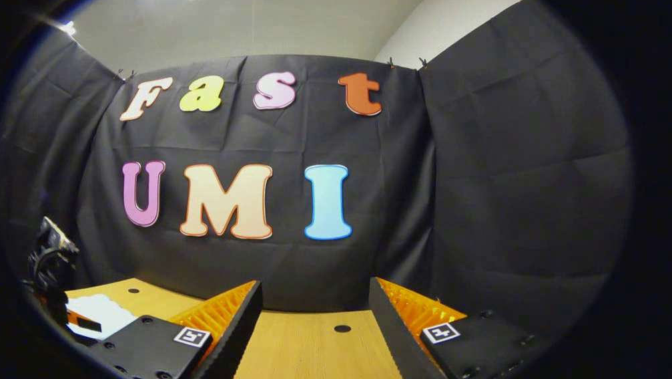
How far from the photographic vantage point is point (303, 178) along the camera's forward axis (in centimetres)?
76.2

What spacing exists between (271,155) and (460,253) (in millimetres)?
820

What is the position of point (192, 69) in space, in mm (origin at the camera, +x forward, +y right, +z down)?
(812, -781, -765)

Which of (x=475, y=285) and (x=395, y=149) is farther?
(x=395, y=149)

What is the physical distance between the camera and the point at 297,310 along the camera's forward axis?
2.198 feet

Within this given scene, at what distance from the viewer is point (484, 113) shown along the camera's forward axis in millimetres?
610

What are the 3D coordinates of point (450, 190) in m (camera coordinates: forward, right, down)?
(0.771, 0.461, 0.005)

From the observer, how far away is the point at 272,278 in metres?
0.667

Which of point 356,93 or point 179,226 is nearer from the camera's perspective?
point 179,226

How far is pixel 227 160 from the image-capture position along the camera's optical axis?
72.5 cm

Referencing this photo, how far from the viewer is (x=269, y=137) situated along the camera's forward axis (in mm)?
781

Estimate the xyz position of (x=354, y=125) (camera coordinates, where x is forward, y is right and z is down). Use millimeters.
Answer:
(853, 82, -298)

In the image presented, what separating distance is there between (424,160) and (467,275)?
56.8 cm

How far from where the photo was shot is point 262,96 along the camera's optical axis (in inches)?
32.40

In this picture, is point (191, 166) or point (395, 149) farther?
point (395, 149)

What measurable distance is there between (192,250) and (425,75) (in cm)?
145.3

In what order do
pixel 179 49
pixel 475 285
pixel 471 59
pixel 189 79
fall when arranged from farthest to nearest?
pixel 179 49
pixel 189 79
pixel 471 59
pixel 475 285

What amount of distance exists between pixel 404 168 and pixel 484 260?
0.510 m

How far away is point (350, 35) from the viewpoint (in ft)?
6.187

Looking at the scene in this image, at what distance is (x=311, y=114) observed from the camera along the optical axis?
0.832 metres

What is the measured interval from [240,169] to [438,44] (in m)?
1.584

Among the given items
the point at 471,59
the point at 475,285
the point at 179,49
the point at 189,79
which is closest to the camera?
the point at 475,285

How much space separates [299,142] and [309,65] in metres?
0.521
